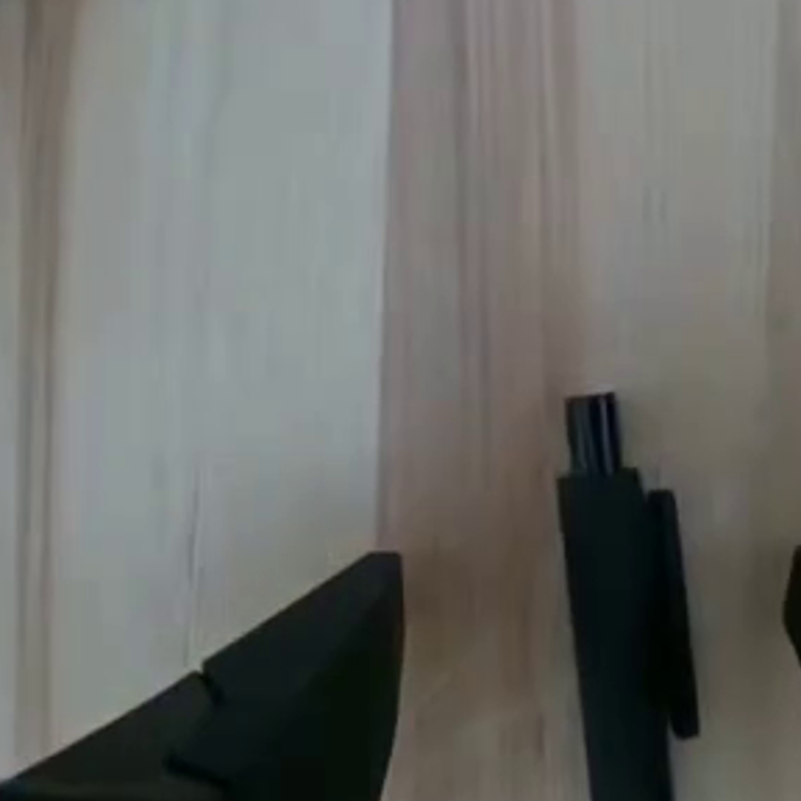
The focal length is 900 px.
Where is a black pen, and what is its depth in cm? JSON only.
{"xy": [621, 663], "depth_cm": 10.8}
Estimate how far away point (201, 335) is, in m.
0.11
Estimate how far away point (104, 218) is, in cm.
11.2
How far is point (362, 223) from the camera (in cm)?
11.1
